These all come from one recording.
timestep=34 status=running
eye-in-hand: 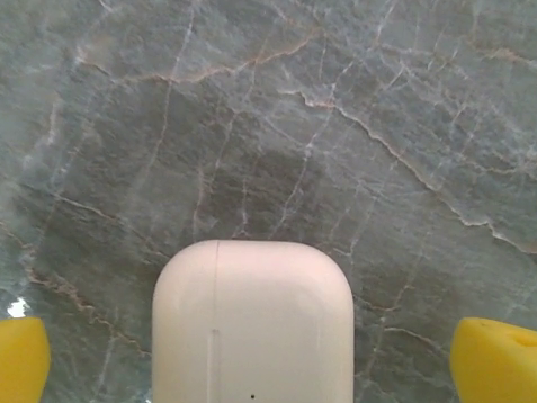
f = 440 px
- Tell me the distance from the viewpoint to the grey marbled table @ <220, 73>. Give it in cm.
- 11.1 cm
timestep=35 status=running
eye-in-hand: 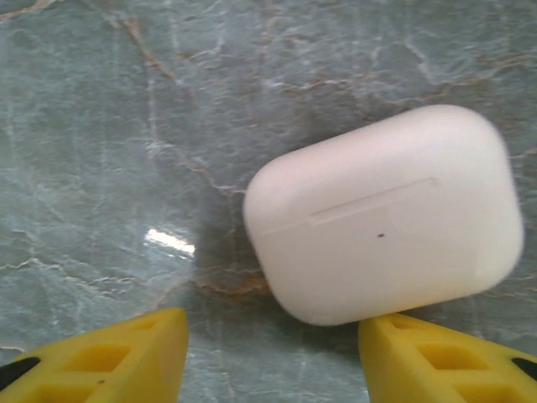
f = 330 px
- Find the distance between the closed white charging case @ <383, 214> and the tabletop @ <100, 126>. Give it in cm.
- 8.5 cm
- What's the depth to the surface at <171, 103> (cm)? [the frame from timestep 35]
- 9.4 cm
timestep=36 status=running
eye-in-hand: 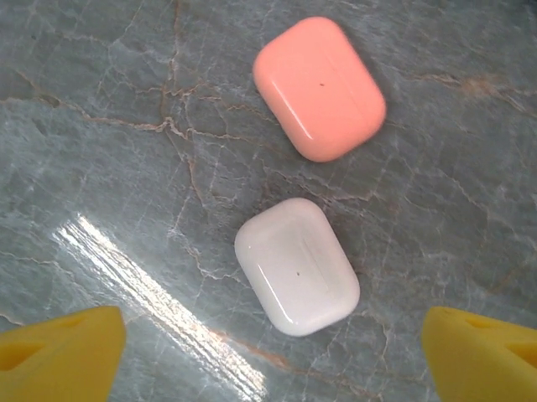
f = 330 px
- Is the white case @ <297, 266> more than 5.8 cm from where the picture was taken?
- yep
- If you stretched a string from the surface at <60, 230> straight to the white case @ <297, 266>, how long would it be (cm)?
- 11.9 cm
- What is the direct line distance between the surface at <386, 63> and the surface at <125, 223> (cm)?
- 15.0 cm
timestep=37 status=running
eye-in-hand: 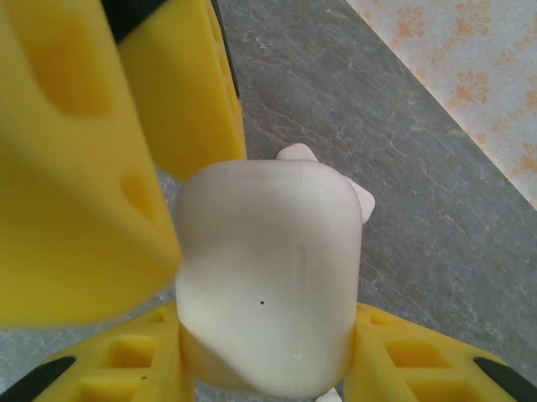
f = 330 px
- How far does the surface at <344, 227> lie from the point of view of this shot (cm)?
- 7.0 cm
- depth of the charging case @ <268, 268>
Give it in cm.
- 7.0 cm
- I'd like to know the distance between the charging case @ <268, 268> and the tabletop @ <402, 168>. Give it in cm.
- 40.9 cm
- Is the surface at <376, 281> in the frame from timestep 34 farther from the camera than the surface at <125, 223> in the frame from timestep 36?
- nope
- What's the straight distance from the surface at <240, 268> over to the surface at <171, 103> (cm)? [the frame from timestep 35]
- 5.3 cm
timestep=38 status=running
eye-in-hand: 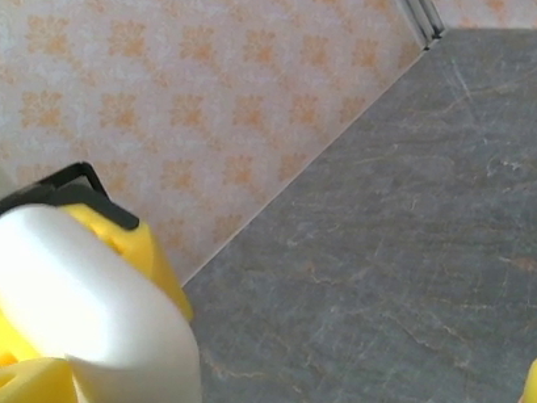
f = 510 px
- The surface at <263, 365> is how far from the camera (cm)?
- 52.3 cm
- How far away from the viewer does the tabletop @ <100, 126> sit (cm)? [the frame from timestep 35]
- 10.0 cm
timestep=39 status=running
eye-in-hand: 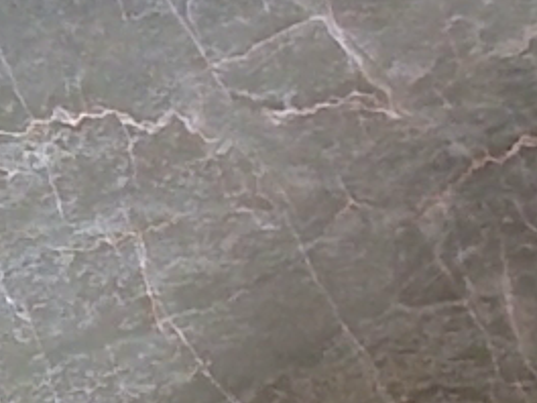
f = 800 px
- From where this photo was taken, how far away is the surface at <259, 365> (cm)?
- 9.7 cm
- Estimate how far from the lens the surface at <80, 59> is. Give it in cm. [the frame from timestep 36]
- 15.9 cm
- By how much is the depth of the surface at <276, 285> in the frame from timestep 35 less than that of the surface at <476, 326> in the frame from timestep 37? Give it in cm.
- 28.5 cm
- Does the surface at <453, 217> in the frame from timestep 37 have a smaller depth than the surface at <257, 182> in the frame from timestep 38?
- yep
